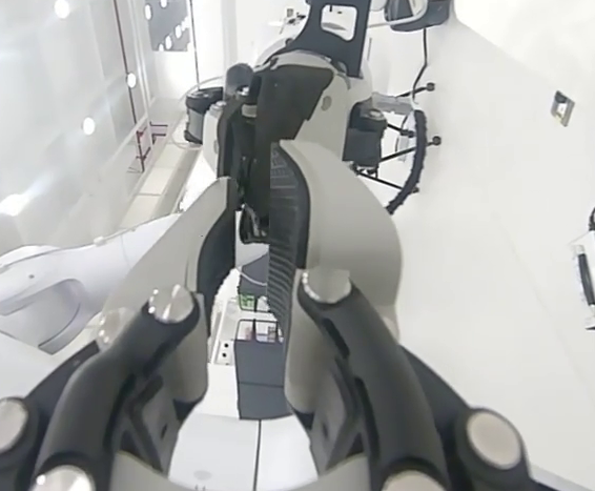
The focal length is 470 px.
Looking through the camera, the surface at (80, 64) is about 6.07 metres away.
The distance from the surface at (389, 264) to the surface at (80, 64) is 7.23 metres.
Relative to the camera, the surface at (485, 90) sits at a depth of 2.36 metres.
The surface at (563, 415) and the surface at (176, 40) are 7.27 metres apart.
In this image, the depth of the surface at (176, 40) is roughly 7.13 metres.
